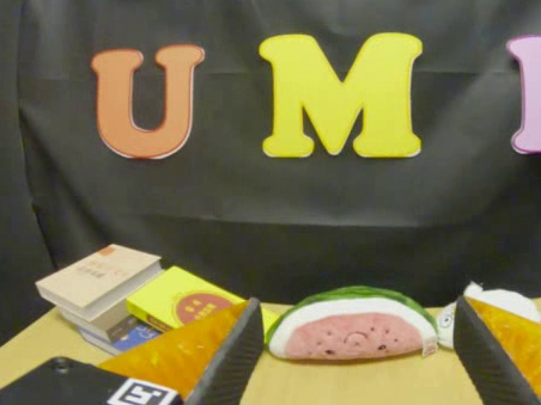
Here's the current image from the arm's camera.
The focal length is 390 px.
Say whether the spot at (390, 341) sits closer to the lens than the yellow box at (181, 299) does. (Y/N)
Y

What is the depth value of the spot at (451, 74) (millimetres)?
approx. 727 mm

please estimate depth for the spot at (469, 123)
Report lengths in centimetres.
approx. 74.3 cm

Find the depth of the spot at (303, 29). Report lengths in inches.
approx. 31.0 in

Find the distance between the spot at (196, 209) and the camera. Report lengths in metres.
approx. 0.959 m

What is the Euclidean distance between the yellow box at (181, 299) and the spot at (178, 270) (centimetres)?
approx. 9.6 cm

